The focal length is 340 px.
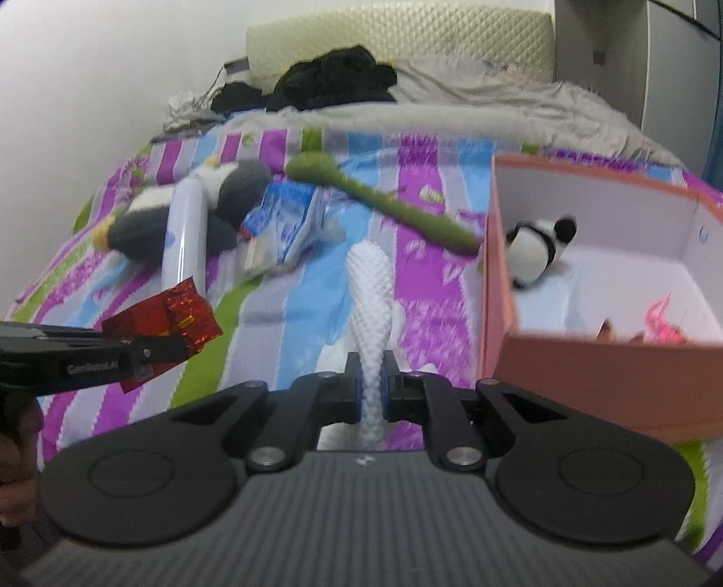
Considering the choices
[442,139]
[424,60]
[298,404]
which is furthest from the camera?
[424,60]

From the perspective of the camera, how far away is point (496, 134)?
627 mm

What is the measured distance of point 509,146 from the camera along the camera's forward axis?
2.032 feet

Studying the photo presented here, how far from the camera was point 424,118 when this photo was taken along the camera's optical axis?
666 mm

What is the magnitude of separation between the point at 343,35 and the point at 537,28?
1.146 meters

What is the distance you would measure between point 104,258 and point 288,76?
3.168 feet

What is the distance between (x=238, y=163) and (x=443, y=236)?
352 millimetres

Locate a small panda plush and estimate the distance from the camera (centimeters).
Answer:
(537,246), 33.5 centimeters

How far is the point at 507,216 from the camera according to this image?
417mm

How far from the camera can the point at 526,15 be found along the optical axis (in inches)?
51.24

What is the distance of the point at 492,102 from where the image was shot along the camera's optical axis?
33.80 inches

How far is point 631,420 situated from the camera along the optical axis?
159 mm

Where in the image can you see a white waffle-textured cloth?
(371, 289)

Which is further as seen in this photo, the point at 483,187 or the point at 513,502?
the point at 483,187

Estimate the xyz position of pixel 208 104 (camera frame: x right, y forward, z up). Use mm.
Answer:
(-915, 1610, 1030)

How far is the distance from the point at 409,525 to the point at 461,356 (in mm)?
253

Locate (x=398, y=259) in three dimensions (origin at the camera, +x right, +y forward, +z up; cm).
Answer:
(4.1, 42.2, 2.8)

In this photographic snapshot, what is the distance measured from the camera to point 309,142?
0.694 metres

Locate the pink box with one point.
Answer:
(497, 270)
